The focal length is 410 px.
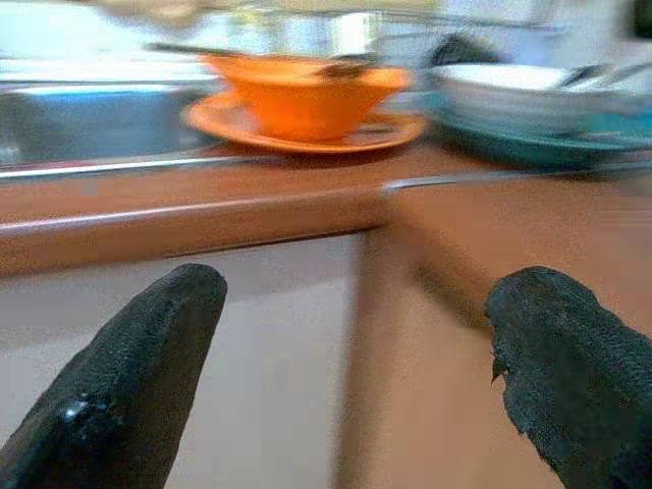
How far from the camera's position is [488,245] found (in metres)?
0.255

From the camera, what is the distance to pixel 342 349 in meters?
0.425

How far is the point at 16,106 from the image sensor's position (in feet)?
1.904

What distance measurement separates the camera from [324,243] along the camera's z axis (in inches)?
13.36

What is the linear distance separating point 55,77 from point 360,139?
559 mm

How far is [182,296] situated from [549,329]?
0.232ft

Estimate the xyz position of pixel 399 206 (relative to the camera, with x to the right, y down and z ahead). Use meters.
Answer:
(0.057, -0.026, 0.310)

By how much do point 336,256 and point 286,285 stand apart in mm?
50

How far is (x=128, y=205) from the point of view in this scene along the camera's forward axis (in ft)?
0.867

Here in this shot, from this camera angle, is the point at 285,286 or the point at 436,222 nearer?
the point at 436,222

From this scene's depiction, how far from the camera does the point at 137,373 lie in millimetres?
62

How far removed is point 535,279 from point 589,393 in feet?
0.091

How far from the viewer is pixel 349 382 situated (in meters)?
0.458

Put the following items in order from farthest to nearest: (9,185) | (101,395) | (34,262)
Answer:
(9,185) > (34,262) > (101,395)

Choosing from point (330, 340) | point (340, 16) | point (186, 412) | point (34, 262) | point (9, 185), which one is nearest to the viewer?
point (186, 412)

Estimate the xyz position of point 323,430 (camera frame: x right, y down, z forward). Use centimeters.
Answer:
(-0.2, 22.5, 48.6)

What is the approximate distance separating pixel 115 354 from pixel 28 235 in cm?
22.6

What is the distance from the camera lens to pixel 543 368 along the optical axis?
0.254ft

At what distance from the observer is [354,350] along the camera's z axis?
17.02 inches

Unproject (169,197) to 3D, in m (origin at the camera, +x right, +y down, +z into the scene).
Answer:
(-0.106, -0.030, 0.279)

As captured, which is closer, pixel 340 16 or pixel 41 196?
pixel 41 196
